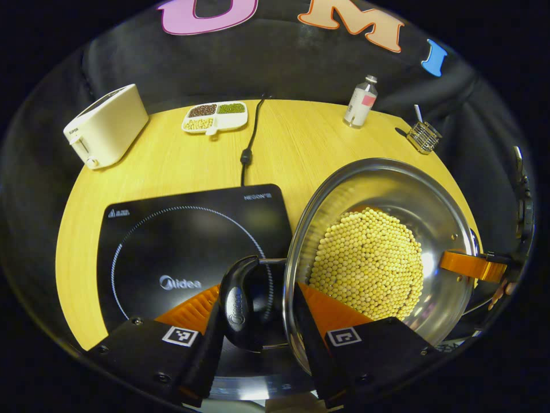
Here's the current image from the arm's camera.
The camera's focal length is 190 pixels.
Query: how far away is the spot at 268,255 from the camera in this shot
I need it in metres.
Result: 0.188
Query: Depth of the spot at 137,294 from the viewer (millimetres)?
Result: 139
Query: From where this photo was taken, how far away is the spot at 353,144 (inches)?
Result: 15.4
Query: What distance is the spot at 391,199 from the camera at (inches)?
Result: 8.2
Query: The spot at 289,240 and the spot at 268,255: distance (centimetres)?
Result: 3.1
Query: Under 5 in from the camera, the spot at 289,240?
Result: Nope
